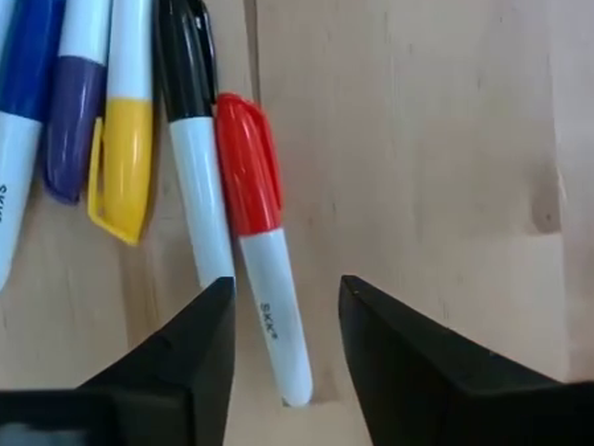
how far away is the spot at 303,387 from the camera in this shot
Answer in cm. Answer: 12
Which is closer: the spot at 106,16, the spot at 548,20? Answer: spot at 106,16
What's the length of the vector from the spot at 531,281 to the spot at 592,279, in cm? Answer: 2
